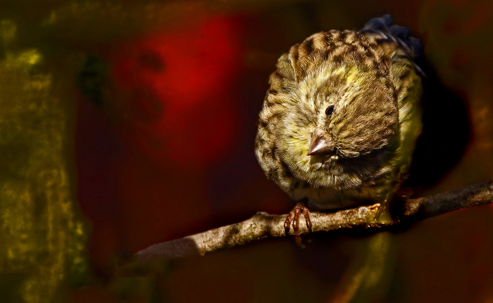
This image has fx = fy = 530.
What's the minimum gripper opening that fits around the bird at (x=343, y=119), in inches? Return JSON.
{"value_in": 2.2}

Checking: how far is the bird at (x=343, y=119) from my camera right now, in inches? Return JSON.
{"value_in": 7.0}

